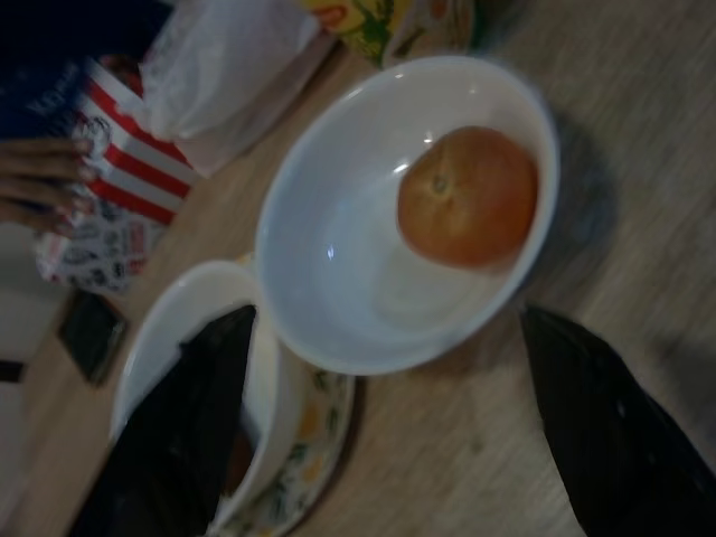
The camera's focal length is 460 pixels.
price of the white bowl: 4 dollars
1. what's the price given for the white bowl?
the white bowl is listed at 4 dollars.
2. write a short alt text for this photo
a dim, blurry view of a tomato-like item in a white bowl between two dark gripper fingers.
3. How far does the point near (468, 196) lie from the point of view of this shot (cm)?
Approx. 18.0 cm.
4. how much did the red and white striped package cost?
can't tell from the photo
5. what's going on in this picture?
a gripper is over a tabletop with white bowls, a round orange-red item in one of them, a patterned plate, some packaging and a person's hand off to the left.
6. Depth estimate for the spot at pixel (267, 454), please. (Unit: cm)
Approx. 21.7 cm.
